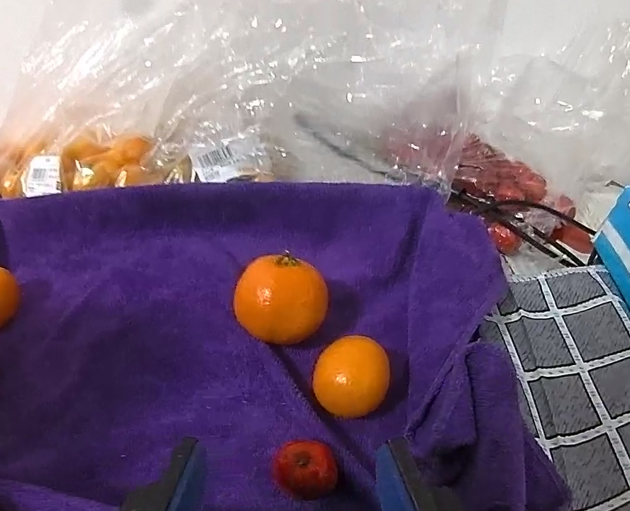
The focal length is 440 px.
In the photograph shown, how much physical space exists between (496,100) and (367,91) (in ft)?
0.527

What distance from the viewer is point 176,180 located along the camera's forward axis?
0.292m

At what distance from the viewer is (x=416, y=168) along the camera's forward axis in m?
0.283

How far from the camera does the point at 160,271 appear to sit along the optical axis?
24.9cm

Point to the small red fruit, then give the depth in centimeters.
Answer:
(305, 468), 14.2 centimeters

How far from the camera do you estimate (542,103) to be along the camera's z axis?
31.9 cm

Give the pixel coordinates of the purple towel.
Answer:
(170, 310)

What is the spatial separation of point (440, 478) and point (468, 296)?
0.085m

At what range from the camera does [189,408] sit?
0.178 metres

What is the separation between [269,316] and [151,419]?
0.070 meters

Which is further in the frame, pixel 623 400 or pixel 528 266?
pixel 528 266

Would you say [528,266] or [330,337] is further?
[528,266]

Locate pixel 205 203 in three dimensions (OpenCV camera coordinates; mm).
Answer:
(-67, -33, 266)

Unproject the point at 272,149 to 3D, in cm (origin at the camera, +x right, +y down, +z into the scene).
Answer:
(-2.8, -7.2, 28.9)

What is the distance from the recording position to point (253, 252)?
0.842ft

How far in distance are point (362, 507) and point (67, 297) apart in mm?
203

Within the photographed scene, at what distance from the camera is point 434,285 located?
0.214 metres

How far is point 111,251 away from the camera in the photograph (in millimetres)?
265

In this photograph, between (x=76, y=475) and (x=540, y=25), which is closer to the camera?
(x=76, y=475)
